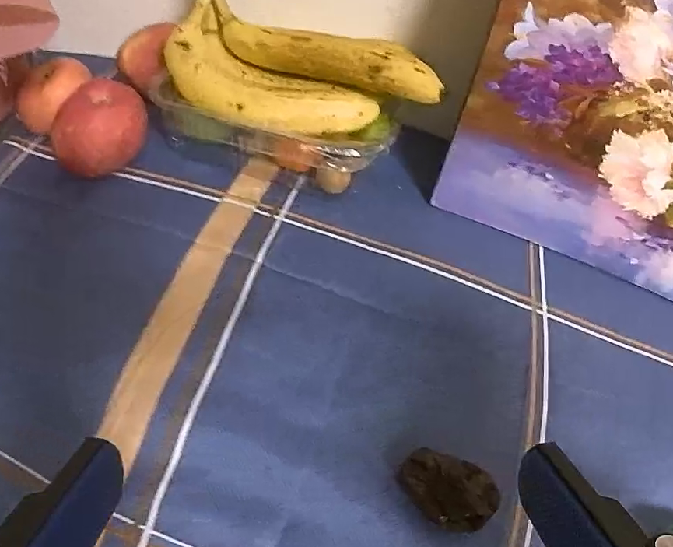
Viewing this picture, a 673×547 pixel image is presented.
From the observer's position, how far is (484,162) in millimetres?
341

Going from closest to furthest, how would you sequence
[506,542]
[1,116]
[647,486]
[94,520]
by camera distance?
[94,520] → [506,542] → [647,486] → [1,116]

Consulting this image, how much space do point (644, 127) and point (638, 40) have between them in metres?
0.066

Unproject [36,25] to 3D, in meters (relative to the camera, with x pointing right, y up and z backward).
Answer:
(-0.173, 0.150, -0.212)

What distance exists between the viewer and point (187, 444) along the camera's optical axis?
0.752ft

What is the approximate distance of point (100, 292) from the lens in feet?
0.895

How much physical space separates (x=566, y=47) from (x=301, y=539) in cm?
34.3

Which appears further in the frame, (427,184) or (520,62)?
(427,184)

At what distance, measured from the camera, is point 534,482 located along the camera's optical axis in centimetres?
10.0

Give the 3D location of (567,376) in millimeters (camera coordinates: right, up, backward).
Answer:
(159, -69, -294)

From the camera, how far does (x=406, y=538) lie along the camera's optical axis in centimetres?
22.0

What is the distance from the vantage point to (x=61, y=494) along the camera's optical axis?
0.243 ft

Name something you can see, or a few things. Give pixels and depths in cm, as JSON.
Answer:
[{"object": "tablecloth", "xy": [310, 315], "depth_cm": 28.9}]

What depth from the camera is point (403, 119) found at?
1.429 ft

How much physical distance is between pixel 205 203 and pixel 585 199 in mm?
290

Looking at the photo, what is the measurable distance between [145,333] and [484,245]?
0.251m

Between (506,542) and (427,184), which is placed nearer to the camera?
(506,542)

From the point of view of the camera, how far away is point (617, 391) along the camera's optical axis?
0.294 m
